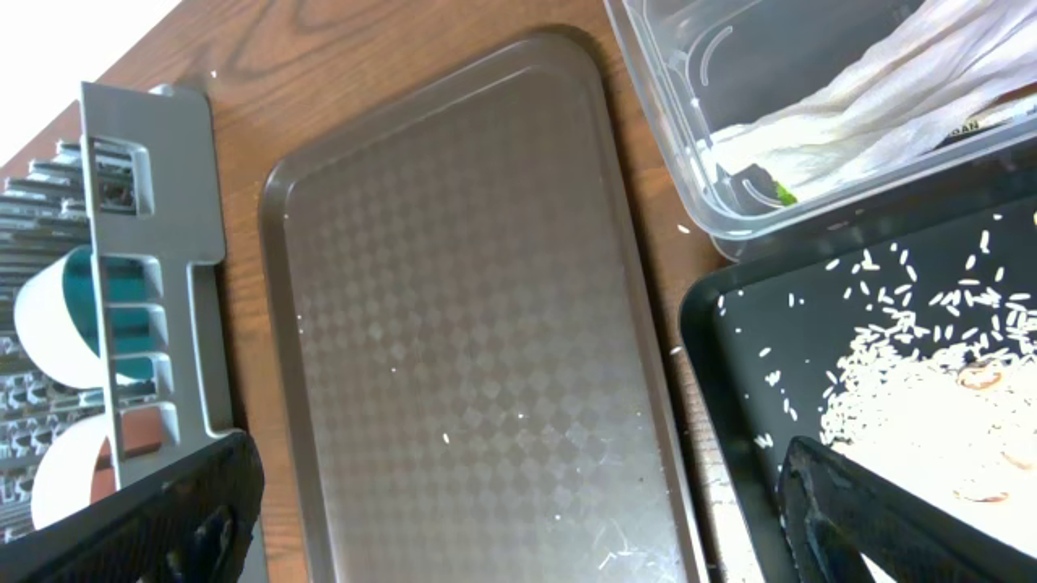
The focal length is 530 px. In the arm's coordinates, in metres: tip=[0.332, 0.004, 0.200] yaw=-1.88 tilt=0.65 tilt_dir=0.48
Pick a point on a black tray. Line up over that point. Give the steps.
Black tray: at (738, 365)
Where the gripper would land: (688, 371)
Gap right in the image ≈ 0.019 m
Gap up in the image ≈ 0.001 m
Image right, in the arm's axes = (cos(yaw), sin(yaw)) = (cos(-1.88), sin(-1.88)) = (-0.304, -0.953)
Image up, in the arm's axes = (-sin(yaw), cos(yaw)) = (0.953, -0.304)
Move = gap right × image right + gap up × image up = 0.019 × (-0.304, -0.953) + 0.001 × (0.953, -0.304) = (-0.005, -0.018) m
Goal = tip + move = (0.332, 0.004) + (-0.005, -0.018) = (0.327, -0.014) m
Length of the move = √((-0.005)² + (-0.018)²) = 0.019 m
Already lined up (within 0.02 m)? 0.019 < 0.02, so yes
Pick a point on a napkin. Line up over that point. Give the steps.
Napkin: at (875, 104)
Where the gripper would land: (688, 371)
Gap right in the image ≈ 0.074 m
Gap up in the image ≈ 0.114 m
Image right, in the arm's axes = (cos(yaw), sin(yaw)) = (cos(-1.88), sin(-1.88)) = (-0.304, -0.953)
Image up, in the arm's axes = (-sin(yaw), cos(yaw)) = (0.953, -0.304)
Move = gap right × image right + gap up × image up = 0.074 × (-0.304, -0.953) + 0.114 × (0.953, -0.304) = (0.086, -0.105) m
Goal = tip + move = (0.332, 0.004) + (0.086, -0.105) = (0.418, -0.101) m
Length of the move = √(0.086² + (-0.105)²) = 0.136 m
Already lined up (within 0.02 m)? 0.136 ≥ 0.02, so no
